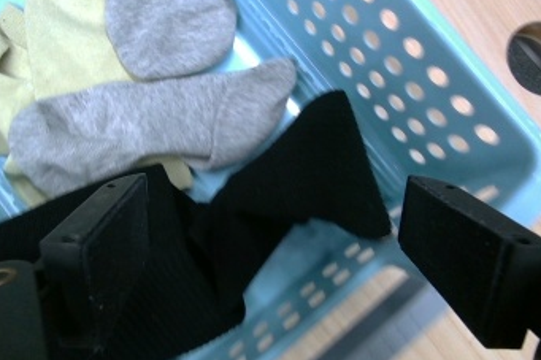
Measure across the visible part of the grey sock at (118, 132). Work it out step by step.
Actual span ≈ 13.9 cm
Edges: (12, 151), (284, 104)
Span in pixels = √((284 − 12)² + (151 − 104)²) = 276 px
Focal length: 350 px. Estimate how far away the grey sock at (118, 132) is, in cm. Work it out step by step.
Distance from the camera = focal length × actual span ÷ span in pixels = 350 × 13.9 ÷ 276 = 17.6 cm
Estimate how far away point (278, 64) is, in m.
0.19
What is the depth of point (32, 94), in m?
0.19
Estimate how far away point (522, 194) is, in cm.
12.0
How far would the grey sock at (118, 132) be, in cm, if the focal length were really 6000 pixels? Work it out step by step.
Distance from the camera = focal length × actual span ÷ span in pixels = 6000 × 13.9 ÷ 276 = 302.2 cm
